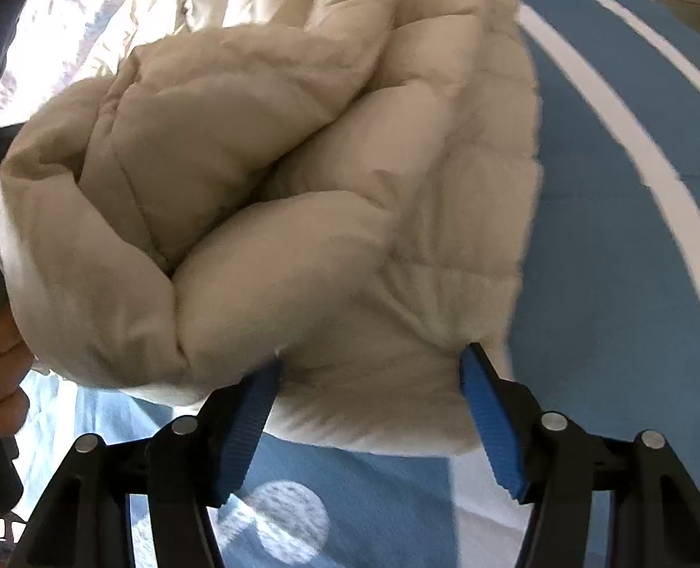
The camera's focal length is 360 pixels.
Check whether the distance from the camera to point x=335, y=230 exceeds 2 inches. Answer in JSON.

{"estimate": true}

Distance between point x=366, y=550 and point x=335, y=230 please
(in inches) Answer in JSON.

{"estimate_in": 4.9}

Which object, point x=341, y=170 or point x=514, y=377, has more distance to the camera? Answer in JSON.

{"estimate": "point x=514, y=377"}

Which is the more distant of the blue bedspread at x=635, y=291 and point x=211, y=457? Answer in JSON.

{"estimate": "blue bedspread at x=635, y=291"}

Depth of point x=366, y=550 from the viewer in inches? Answer in JSON.

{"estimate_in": 4.5}

From the viewpoint of this shot, is point x=403, y=334 under 6.1 inches away? Answer in JSON.

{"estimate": true}

Kindly provide the distance between the blue bedspread at x=635, y=291 and point x=403, y=334. (in inches) Answer in JSON.

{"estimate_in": 4.4}

How far does point x=486, y=525 lie from the point of view of this shot in inches? Answer in JSON.

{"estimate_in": 4.3}

